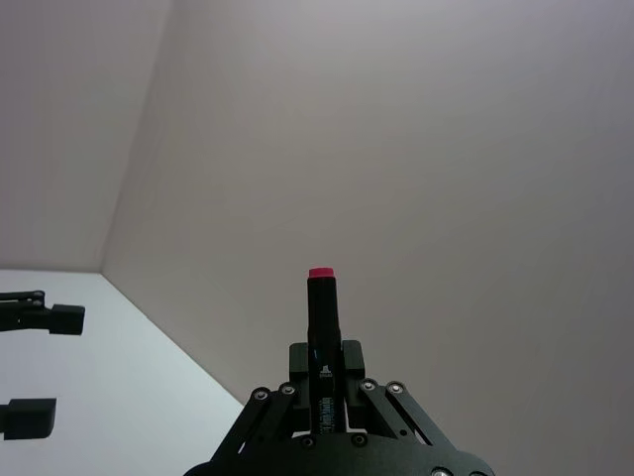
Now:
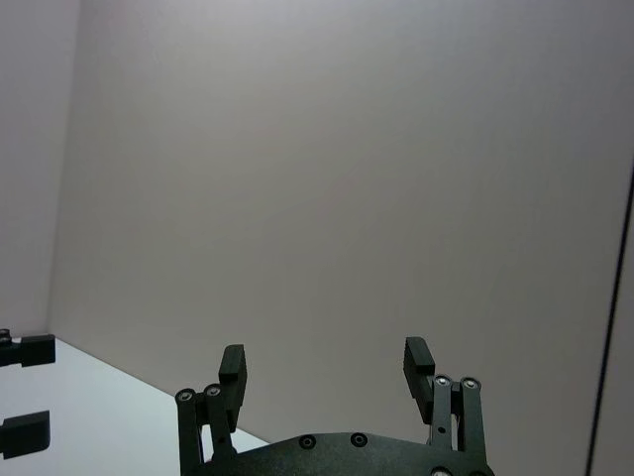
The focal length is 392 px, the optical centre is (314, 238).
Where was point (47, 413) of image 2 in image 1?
[53, 400]
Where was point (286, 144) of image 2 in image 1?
[364, 140]
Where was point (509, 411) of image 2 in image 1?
out of view
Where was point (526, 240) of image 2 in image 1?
[623, 310]
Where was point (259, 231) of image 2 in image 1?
[316, 225]
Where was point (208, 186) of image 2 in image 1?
[274, 168]
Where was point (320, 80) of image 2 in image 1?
[415, 77]
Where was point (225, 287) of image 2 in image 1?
[271, 273]
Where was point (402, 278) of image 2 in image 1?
[460, 313]
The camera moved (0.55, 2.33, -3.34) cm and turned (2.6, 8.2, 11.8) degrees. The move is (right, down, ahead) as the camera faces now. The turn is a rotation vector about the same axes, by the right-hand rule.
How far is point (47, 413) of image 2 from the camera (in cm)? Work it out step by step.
In image 1: (53, 400)
Lens distortion: small
With the camera's turn undone = (53, 400) rotated by (-2.6, -8.2, -11.8) degrees = (3, 504)
Shift in y = 504 − 413 = 91 px
Pixels from centre = 504 − 238 = 266 px
Depth = (focal length × move down − pixels from centre × move ahead) ÷ shift = (392 × 2.33 − 266 × (-3.34)) ÷ 91 = (913.36 − (-888.44)) ÷ 91 = 1801.8 ÷ 91 = 19.8 cm
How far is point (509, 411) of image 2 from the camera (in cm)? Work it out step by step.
In image 1: out of view, so can't triangulate
Depth ≈ 38.6 cm
